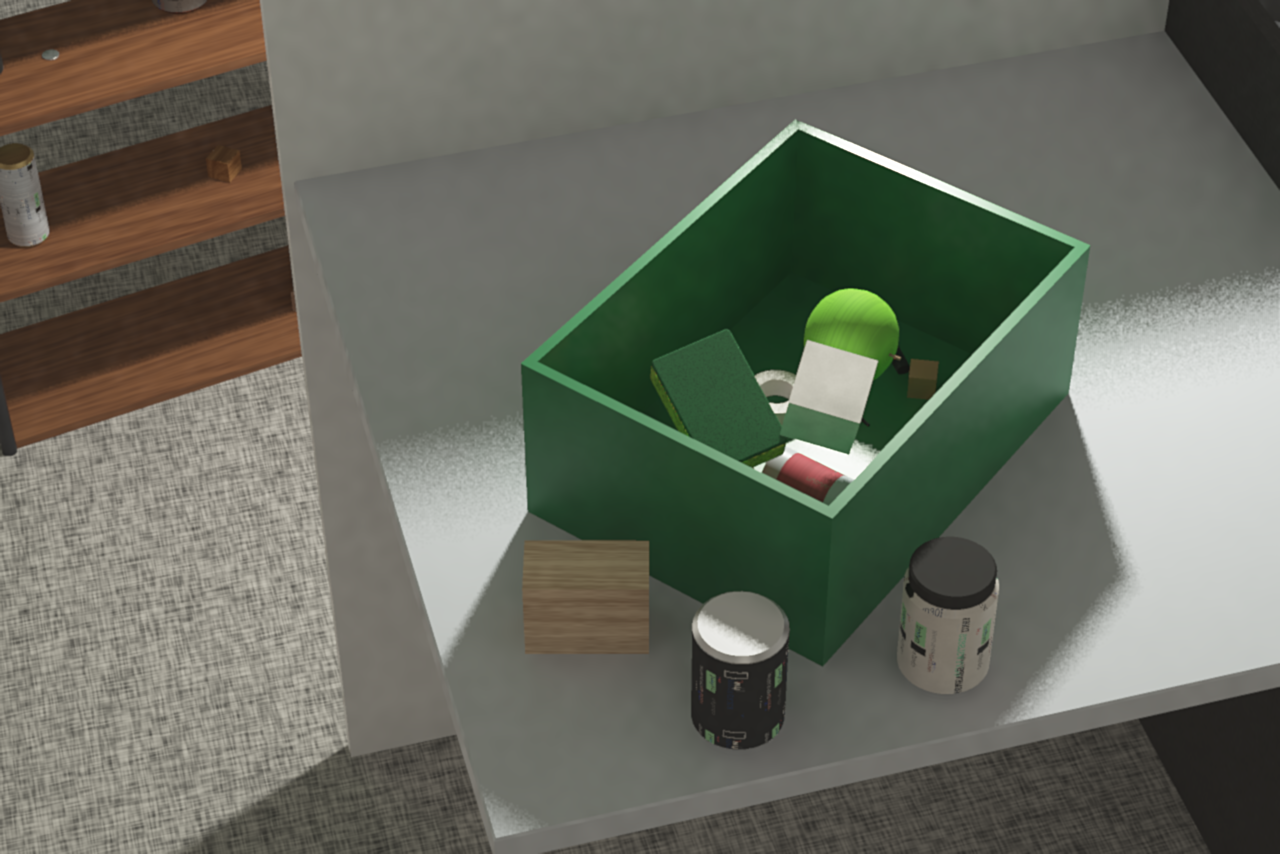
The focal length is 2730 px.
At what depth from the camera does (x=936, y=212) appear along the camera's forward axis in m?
2.386

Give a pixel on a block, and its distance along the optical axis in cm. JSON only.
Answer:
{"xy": [586, 597], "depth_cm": 215.9}

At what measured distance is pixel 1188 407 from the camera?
2.414m

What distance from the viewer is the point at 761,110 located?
2.731 meters

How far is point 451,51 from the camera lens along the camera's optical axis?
2.599 metres

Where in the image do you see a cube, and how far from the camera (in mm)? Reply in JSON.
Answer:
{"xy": [922, 379], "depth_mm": 2403}

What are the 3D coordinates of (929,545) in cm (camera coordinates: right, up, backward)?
(22.6, -9.3, -213.4)

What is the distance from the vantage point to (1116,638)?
221.6 cm

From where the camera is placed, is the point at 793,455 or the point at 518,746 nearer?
the point at 518,746

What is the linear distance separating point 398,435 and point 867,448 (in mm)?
410

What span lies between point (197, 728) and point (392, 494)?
40.93 inches

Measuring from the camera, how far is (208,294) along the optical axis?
3.838 metres

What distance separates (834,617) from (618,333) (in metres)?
0.318

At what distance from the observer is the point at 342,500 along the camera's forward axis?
2958 millimetres

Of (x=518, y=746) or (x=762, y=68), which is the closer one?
(x=518, y=746)

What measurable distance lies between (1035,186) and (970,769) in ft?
2.849

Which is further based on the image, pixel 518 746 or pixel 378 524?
pixel 378 524

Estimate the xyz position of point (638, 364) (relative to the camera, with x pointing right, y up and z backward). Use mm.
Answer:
(-1, 54, -2361)

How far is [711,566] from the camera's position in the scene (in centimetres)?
220.7
